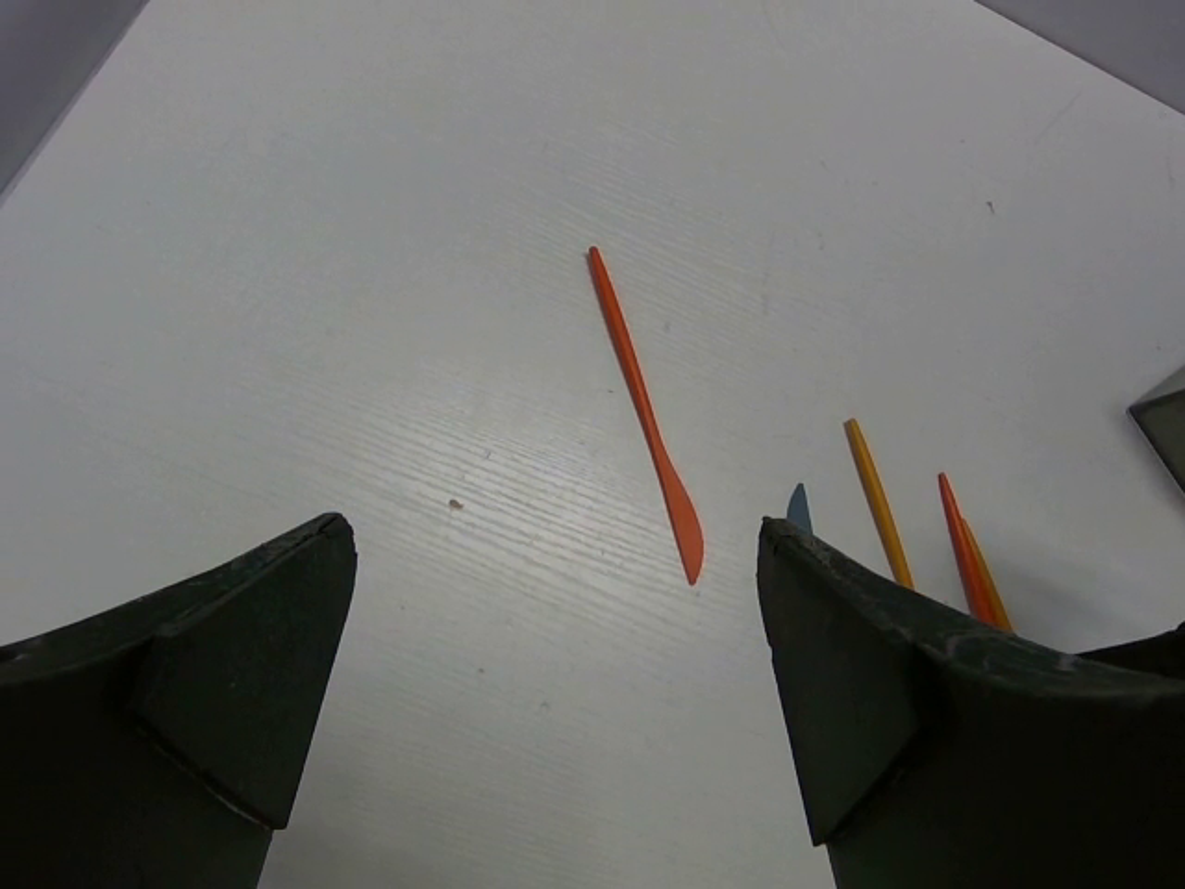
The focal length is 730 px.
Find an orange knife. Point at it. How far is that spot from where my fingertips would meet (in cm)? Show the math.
Where the fingertips would meet: pixel (552, 533), depth ~ 14.9 cm
Orange knife: pixel (645, 410), depth ~ 38.6 cm
Ahead = object depth - fingertip depth = 38.6 - 14.9 = 23.7 cm
Right of the fingertips ~ 4.1 cm
Down from the fingertips ~ -3.9 cm
Straight-line distance = sqrt(ahead**2 + right**2 + down**2) = sqrt(23.7**2 + 4.1**2 + (-3.9)**2) = 24.4 cm
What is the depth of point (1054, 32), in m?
0.534
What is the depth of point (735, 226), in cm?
43.0
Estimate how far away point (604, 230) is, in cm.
40.9
